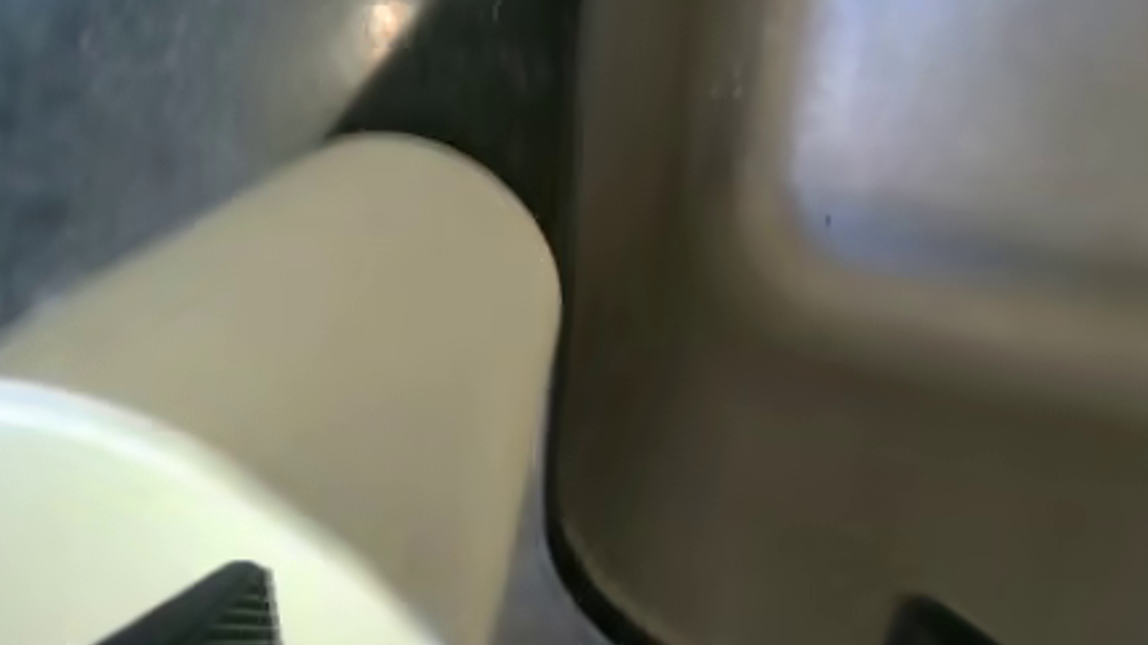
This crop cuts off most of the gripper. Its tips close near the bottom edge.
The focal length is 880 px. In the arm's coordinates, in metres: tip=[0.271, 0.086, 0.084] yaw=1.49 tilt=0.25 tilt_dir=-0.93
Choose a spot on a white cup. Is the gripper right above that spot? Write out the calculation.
White cup: at (259, 449)
Spot straight below the gripper: (665, 261)
Offset right in the picture ≈ -0.030 m
Offset up in the picture ≈ 0.027 m (measured in the arm's xy plane; from this camera angle, the point appears below the landing spot)
Picture right, in the arm's axes = (cos(yaw), sin(yaw)) = (cos(1.49), sin(1.49)) = (0.081, 0.997)
Picture up, in the arm's axes = (-sin(yaw), cos(yaw)) = (-0.997, 0.081)
Move = offset right * picture right + offset up * picture up = -0.030 * (0.081, 0.997) + 0.027 * (-0.997, 0.081) = (-0.029, -0.028) m
New position = tip + move = (0.271, 0.086) + (-0.029, -0.028) = (0.242, 0.058) m
Length of the move = sqrt((-0.029)^2 + (-0.028)^2) = 0.040 m
Lined up (within 0.02 m)? 0.040 >= 0.02, so no
